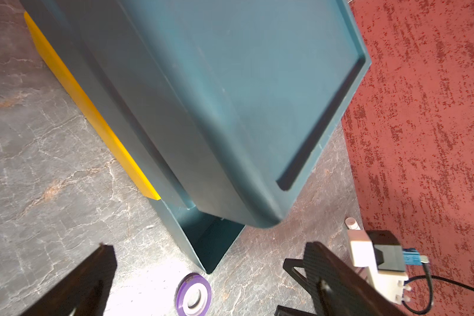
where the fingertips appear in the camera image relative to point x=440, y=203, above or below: below
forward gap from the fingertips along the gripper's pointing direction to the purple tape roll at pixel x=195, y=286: 10.7 centimetres
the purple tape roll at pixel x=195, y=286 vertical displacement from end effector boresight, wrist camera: down 22.1 centimetres
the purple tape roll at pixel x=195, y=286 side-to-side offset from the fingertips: left 2.1 centimetres
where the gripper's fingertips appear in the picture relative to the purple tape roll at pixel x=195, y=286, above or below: above
